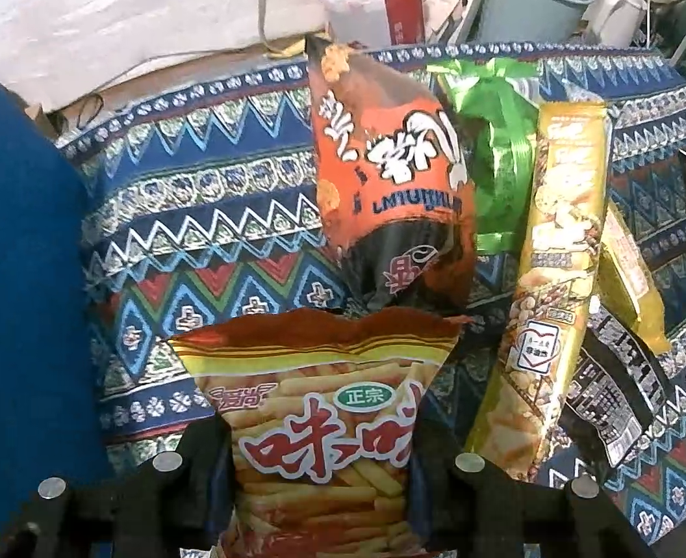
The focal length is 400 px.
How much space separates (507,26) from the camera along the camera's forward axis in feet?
2.170

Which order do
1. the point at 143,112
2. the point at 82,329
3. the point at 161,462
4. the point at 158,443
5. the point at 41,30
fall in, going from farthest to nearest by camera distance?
the point at 41,30
the point at 143,112
the point at 82,329
the point at 158,443
the point at 161,462

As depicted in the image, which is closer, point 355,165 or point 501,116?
point 355,165

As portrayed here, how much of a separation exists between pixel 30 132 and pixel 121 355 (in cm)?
14.7

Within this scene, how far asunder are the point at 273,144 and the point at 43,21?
731 millimetres

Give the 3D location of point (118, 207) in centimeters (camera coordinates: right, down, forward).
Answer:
(-14.0, -4.6, 22.0)

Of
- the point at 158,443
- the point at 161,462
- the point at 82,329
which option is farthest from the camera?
the point at 82,329

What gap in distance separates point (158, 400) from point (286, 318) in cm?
12.2

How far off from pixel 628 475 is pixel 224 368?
0.789ft

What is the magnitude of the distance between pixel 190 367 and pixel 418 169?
117 mm

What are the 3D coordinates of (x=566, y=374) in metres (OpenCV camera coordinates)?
(0.105, 0.044, 0.162)

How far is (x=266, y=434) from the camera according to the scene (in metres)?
0.086

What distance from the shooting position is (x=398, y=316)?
10.4cm

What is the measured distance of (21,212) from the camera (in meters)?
0.154

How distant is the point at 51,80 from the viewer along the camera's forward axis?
63.3 cm

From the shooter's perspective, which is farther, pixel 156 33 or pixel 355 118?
pixel 156 33

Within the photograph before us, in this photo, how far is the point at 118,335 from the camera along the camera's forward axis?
19.5 centimetres

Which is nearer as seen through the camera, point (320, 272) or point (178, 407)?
point (178, 407)

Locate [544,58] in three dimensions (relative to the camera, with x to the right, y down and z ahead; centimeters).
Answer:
(18.4, -19.6, 28.6)

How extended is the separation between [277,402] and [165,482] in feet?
0.106

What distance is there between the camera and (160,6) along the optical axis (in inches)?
23.55

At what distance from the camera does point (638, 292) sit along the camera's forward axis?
0.205m

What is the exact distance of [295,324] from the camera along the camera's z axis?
3.95 inches
